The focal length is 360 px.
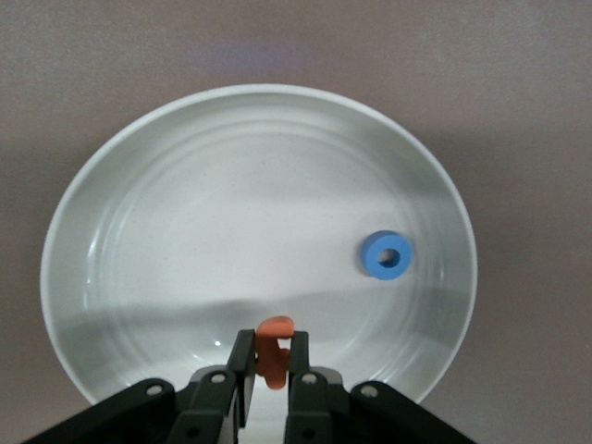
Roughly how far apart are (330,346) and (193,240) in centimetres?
9.6

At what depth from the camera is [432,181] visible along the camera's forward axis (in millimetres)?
156

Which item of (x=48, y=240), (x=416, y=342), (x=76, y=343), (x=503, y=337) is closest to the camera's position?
(x=48, y=240)

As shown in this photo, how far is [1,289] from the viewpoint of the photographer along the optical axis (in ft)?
0.576

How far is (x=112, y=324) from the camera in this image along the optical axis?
0.177 metres

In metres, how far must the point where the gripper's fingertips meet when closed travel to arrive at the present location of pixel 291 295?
0.034

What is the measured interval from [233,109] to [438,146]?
0.100 meters

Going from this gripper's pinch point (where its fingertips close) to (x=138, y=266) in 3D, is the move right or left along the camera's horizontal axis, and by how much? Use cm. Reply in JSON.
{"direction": "left", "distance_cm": 6.7}

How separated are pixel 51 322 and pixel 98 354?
0.099 ft

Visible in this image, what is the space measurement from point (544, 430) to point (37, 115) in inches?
13.79

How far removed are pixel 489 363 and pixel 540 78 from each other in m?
0.165

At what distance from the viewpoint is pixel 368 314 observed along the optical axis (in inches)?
7.77

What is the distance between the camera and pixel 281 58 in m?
0.155

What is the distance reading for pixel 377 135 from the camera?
150 millimetres

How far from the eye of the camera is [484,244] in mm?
194

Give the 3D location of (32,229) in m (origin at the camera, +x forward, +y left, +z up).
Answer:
(0.168, 0.126, -0.003)

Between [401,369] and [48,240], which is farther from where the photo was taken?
[401,369]

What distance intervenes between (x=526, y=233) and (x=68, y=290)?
0.761 feet

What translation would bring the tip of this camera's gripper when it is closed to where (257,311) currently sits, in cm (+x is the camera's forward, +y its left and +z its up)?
(2.6, 1.1, 1.3)

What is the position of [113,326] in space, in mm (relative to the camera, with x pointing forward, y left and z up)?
(178, 93, -51)

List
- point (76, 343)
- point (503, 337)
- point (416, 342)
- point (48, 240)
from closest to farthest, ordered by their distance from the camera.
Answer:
1. point (48, 240)
2. point (76, 343)
3. point (416, 342)
4. point (503, 337)

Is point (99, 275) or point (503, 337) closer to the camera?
point (99, 275)

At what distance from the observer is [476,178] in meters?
0.182

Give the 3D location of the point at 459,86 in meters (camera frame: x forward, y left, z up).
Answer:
(0.166, -0.075, 0.064)

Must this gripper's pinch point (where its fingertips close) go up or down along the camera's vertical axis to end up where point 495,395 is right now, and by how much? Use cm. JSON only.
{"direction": "down", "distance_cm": 5.1}

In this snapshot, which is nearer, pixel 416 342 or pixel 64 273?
pixel 64 273

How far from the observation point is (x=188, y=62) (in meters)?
0.152
